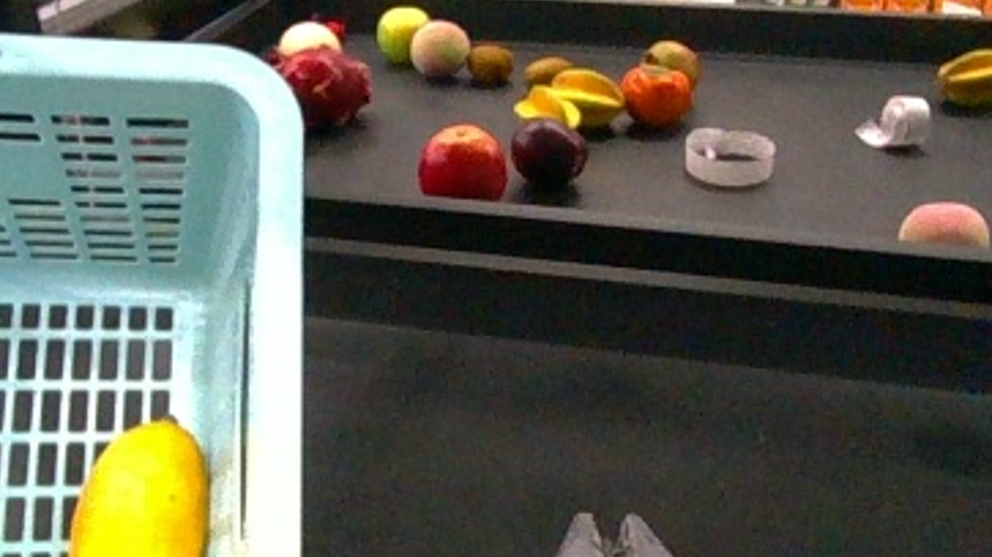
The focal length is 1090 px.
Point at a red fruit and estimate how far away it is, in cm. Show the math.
Location: (463, 165)
Endpoints: (419, 161), (504, 161)
Size in pixels = 504 − 419 = 85 px
Real size ≈ 8.8 cm
Depth = focal length × real size ÷ size in pixels = 1090 × 8.8 ÷ 85 = 112.8 cm
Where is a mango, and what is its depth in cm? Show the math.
Location: (140, 533)
Endpoints: (72, 545), (203, 552)
Size in pixels = √((203 − 72)² + (552 − 545)²) = 131 px
Real size ≈ 6.1 cm
Depth = focal length × real size ÷ size in pixels = 1090 × 6.1 ÷ 131 = 50.8 cm
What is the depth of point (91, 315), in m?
0.599
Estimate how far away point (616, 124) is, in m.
1.318
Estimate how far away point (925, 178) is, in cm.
117.4
